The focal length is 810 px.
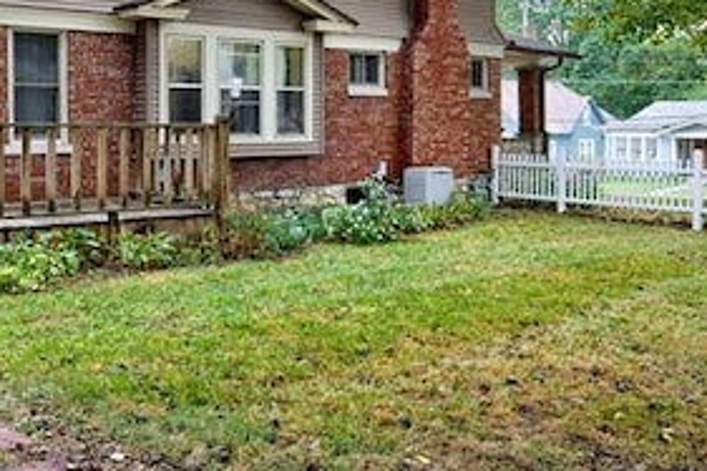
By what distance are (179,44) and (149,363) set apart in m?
6.88

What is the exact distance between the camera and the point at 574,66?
2181 inches

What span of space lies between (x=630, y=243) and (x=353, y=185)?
169 inches

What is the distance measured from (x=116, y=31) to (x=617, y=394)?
7.89 meters

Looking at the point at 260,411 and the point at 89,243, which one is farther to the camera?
the point at 89,243

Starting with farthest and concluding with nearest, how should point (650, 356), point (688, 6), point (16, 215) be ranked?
point (688, 6) → point (16, 215) → point (650, 356)

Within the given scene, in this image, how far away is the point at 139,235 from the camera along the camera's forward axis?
8624 millimetres

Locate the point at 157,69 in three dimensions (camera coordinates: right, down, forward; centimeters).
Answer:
(-261, -220, 1030)

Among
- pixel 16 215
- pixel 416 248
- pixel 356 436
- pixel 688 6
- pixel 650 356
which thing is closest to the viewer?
pixel 356 436

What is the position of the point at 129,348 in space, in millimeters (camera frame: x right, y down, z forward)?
(-1415, 707, 5009)

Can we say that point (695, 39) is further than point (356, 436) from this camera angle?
Yes

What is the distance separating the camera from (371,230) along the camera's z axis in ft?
34.6

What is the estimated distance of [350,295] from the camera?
6.92 m

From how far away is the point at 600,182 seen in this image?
45.7 feet

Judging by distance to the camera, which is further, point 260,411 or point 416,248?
point 416,248

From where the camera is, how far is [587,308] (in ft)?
22.7

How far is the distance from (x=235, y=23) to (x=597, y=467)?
8.70 metres

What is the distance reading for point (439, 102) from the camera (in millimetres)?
14243

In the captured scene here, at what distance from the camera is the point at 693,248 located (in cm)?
1060

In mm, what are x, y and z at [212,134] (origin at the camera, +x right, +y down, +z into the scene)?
(-1661, -1177, 9232)

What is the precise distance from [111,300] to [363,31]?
8190mm

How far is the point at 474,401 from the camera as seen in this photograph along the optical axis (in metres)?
4.48

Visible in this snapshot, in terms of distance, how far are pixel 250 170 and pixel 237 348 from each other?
675 centimetres
